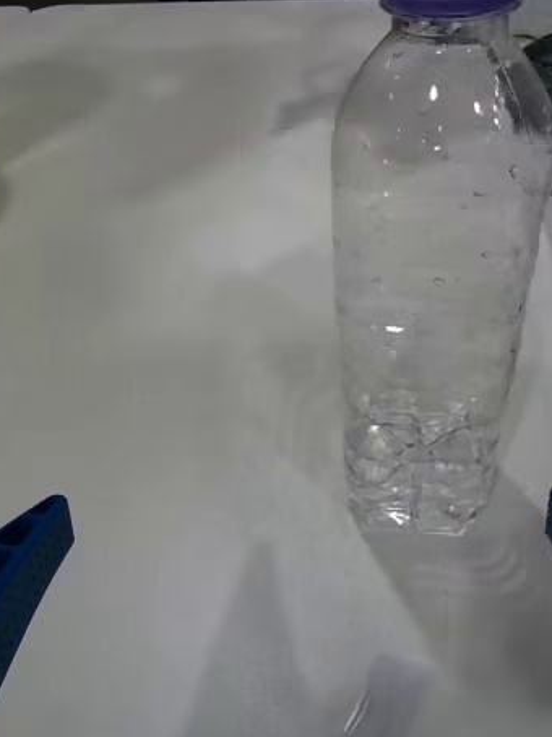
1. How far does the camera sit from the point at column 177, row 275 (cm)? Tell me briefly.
Estimated at 39.9 cm.
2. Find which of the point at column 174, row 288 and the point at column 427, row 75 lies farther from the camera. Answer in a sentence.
The point at column 174, row 288 sits farther back.
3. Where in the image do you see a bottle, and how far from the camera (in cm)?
column 437, row 263, 16.8 cm
